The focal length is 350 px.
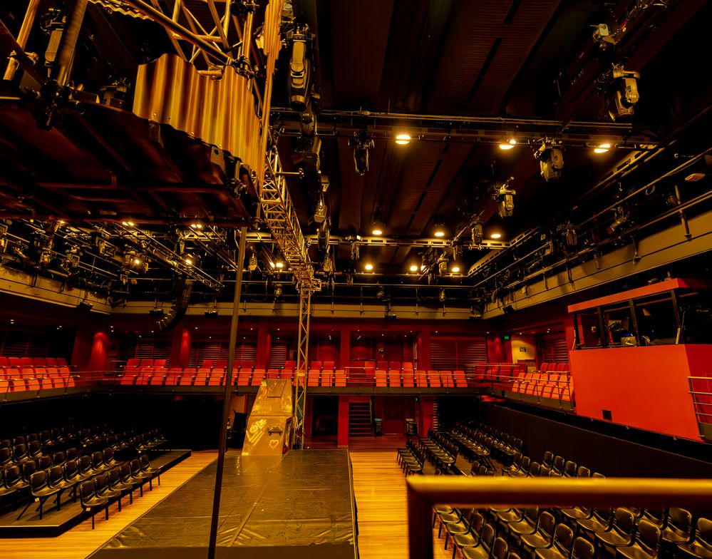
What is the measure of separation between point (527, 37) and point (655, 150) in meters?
3.67

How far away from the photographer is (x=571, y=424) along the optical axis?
8398 mm

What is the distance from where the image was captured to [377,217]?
32.6ft

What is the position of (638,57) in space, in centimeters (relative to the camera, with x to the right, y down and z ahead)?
(400, -315, 496)

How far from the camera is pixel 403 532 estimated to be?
668cm

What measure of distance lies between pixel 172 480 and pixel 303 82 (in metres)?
10.1

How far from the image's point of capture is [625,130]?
618cm

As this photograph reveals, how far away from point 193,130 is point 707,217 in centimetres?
764

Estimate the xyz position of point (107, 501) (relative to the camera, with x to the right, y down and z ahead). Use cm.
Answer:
(-475, 424, 668)

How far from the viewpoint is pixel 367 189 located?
8672 millimetres

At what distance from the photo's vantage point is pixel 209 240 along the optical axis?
10.1m

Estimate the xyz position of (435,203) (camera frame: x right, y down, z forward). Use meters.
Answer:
(2.09, -2.01, 9.25)

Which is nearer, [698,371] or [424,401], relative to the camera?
[698,371]

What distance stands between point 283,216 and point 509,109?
458 centimetres

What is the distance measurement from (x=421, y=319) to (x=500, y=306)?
335 cm

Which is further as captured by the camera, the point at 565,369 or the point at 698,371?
the point at 565,369

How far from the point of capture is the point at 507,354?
52.1 feet

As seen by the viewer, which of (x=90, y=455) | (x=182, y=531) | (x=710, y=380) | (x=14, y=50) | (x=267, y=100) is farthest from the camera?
(x=90, y=455)

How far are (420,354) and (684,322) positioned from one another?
10.6m

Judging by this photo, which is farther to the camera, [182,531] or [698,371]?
[698,371]

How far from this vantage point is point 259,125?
225 centimetres

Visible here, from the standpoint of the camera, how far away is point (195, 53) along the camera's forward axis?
258 centimetres

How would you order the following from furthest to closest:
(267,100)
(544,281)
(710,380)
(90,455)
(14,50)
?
(544,281)
(90,455)
(710,380)
(267,100)
(14,50)
